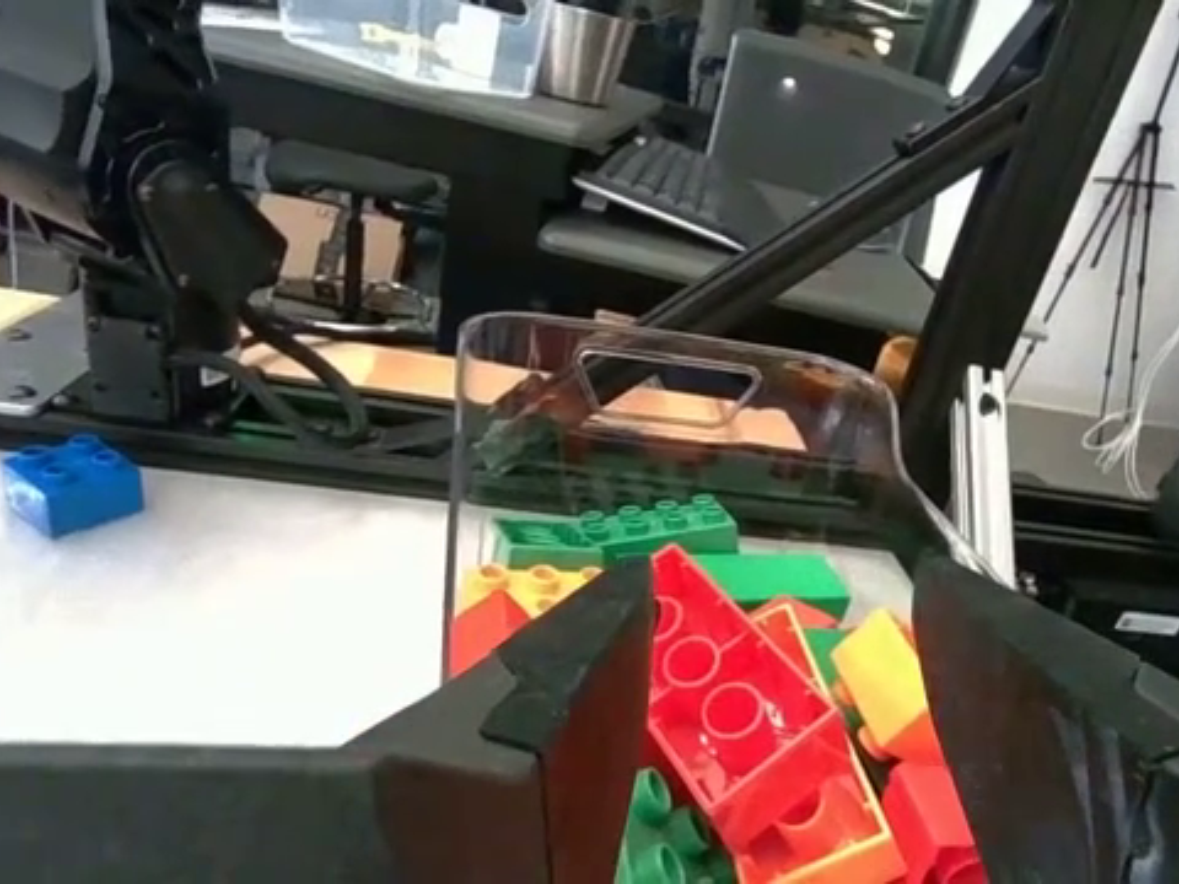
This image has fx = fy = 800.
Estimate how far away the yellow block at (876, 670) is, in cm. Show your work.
True size ≈ 3.5 cm
Endpoints: (865, 621), (898, 757)
Apparent size = √((898 - 865)² + (757 - 621)²) = 140 px
Depth = focal length × true size / apparent size = 800 × 3.5 / 140 = 20.0 cm
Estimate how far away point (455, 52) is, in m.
0.666
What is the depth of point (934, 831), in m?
0.164
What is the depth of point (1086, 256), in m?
3.302
